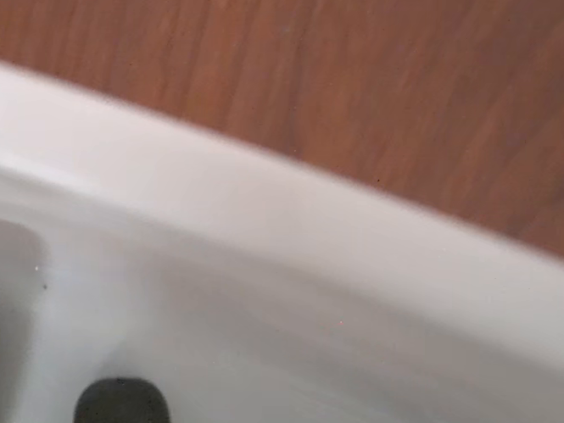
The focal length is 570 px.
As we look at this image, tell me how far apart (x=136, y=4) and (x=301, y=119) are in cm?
3.3

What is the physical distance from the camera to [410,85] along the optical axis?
0.106m

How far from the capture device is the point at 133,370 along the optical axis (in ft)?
0.309

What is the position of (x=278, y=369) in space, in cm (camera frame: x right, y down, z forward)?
(-0.1, 2.5, 10.1)

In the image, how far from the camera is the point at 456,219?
0.354 ft

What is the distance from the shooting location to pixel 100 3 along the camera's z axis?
0.307 feet

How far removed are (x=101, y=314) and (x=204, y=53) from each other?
4.5 centimetres

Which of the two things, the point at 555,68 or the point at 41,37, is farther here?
the point at 555,68

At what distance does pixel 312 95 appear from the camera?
10.2 centimetres

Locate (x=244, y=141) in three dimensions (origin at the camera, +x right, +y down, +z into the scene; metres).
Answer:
(-0.007, -0.011, 0.099)

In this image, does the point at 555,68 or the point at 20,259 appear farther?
the point at 555,68

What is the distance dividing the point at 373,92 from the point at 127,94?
0.136 ft

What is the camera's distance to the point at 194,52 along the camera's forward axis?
97 millimetres

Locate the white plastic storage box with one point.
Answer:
[131,119]

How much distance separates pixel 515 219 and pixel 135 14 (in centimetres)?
7.2

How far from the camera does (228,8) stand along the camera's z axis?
99 mm

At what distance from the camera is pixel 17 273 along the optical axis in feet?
0.292
